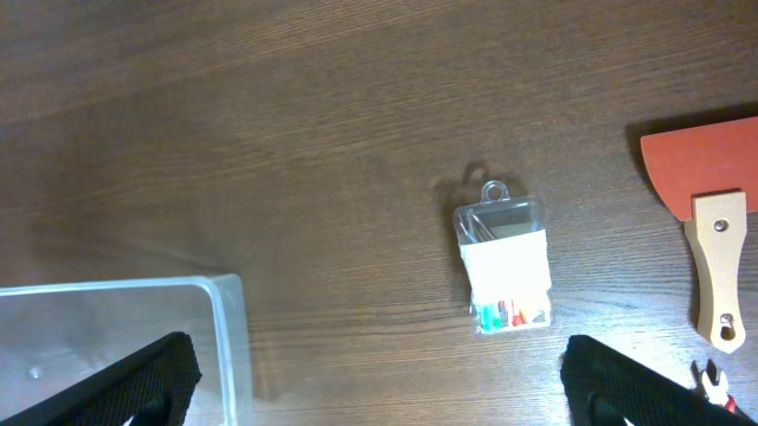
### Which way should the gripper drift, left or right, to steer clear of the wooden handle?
left

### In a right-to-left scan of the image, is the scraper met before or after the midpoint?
before

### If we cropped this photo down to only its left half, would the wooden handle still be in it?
no

